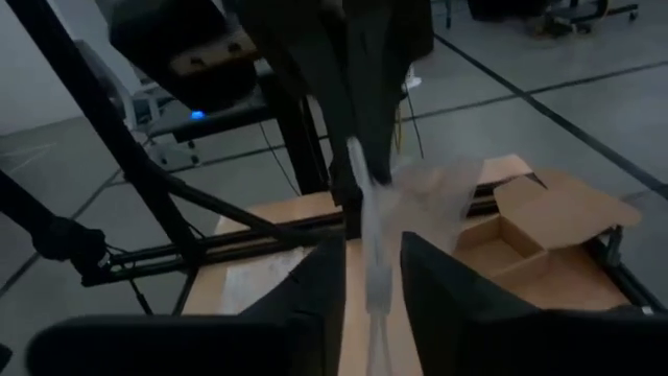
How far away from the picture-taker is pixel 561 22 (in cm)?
328.5

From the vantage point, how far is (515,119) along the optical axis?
2.25 m

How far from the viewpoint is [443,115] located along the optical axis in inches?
99.28

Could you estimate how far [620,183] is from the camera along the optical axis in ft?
5.19

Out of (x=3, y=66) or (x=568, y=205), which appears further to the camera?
(x=3, y=66)

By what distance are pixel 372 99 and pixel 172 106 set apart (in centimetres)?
113.5

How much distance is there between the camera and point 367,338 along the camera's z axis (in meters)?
0.51

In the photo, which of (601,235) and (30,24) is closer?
(30,24)

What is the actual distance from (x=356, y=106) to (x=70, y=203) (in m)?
3.34

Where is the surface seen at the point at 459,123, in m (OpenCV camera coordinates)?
(0.860, -0.461, 2.370)

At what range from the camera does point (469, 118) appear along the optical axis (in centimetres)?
240.7

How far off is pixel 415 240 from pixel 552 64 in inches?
134.17

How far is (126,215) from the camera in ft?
7.72

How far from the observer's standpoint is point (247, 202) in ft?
7.07

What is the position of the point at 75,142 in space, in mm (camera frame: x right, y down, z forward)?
(-3046, -547, 3905)

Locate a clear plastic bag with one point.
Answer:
(438, 193)

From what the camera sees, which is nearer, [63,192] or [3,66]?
[63,192]

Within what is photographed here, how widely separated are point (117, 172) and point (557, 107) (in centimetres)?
351.8
